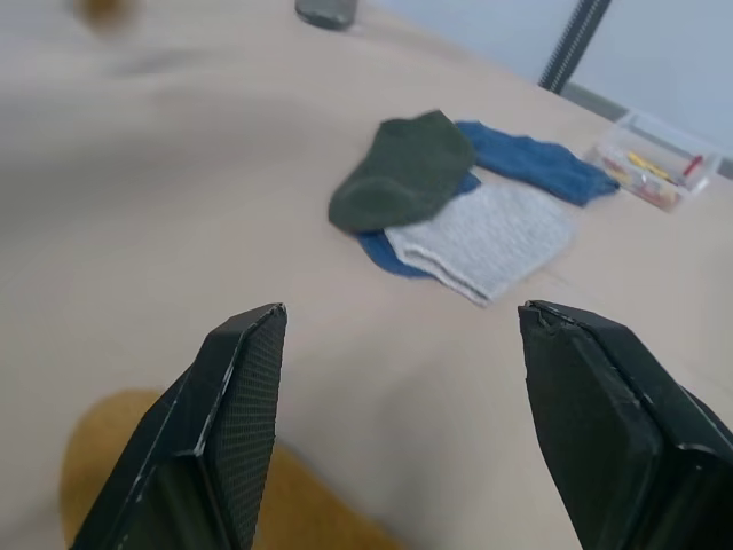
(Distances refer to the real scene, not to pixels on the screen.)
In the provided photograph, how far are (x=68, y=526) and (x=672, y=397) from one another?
17.1 cm

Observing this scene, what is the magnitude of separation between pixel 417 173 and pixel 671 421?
283mm

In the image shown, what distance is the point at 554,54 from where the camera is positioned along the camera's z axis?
0.742 meters

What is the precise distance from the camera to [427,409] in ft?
0.679

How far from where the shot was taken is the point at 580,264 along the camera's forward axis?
12.80 inches

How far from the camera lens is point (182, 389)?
0.223 feet

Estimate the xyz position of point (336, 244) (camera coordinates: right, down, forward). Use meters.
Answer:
(-0.014, -0.019, 0.280)

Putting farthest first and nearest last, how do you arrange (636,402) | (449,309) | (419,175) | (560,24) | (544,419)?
(560,24)
(419,175)
(449,309)
(544,419)
(636,402)

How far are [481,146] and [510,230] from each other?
12.0 centimetres

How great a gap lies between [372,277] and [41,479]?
6.94 inches

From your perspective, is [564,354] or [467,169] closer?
[564,354]

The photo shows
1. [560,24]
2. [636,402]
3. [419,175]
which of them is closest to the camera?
[636,402]

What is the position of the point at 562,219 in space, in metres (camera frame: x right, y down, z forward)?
(0.156, -0.044, 0.345)

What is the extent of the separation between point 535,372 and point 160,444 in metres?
0.071

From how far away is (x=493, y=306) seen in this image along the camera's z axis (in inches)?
10.69

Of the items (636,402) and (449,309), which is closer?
(636,402)

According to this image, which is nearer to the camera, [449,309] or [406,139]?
[449,309]

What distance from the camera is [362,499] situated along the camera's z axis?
0.172 meters

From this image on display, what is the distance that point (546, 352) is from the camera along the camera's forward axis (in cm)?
8.6

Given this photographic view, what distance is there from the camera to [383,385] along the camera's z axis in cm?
21.2

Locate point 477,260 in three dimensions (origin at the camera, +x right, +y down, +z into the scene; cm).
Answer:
(7.5, -1.0, 28.8)

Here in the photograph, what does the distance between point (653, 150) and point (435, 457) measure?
1.537 ft

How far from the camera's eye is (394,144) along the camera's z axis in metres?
0.357
